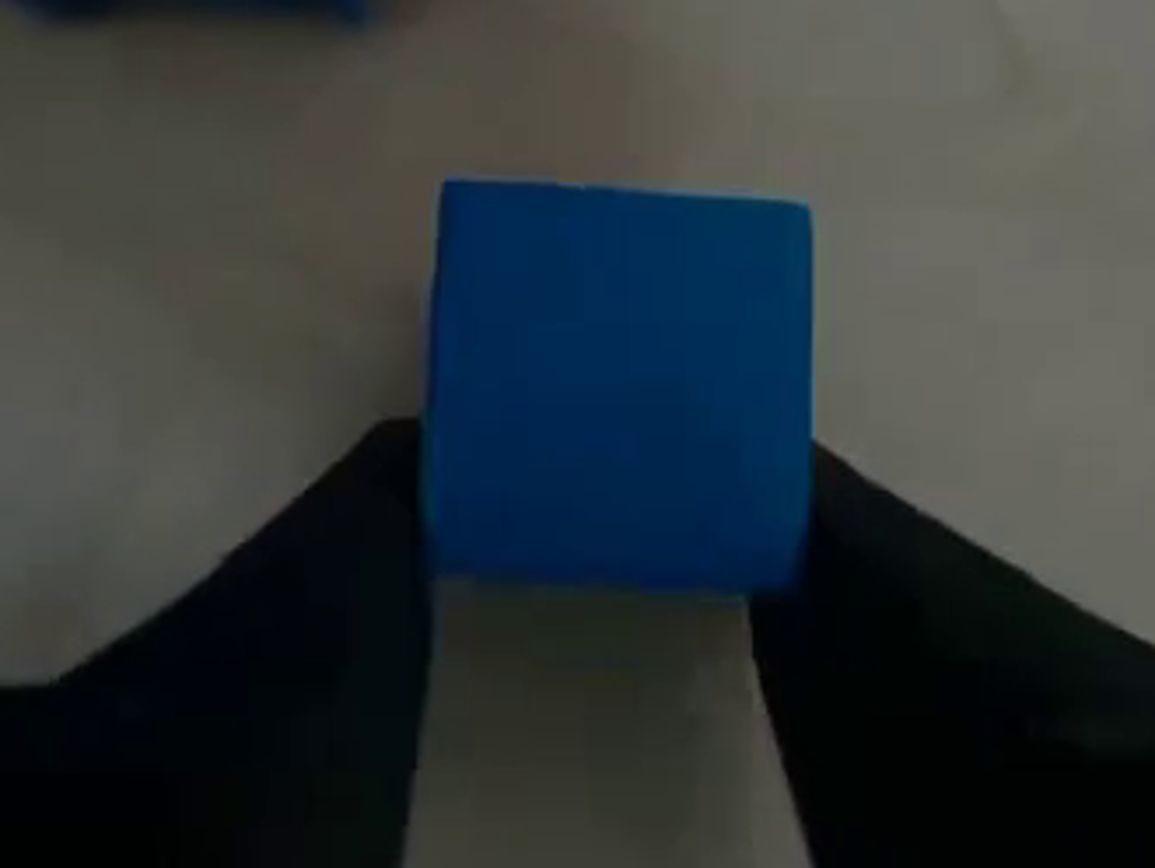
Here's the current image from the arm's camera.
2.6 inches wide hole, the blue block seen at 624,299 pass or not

Yes

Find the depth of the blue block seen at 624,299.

0.086 metres

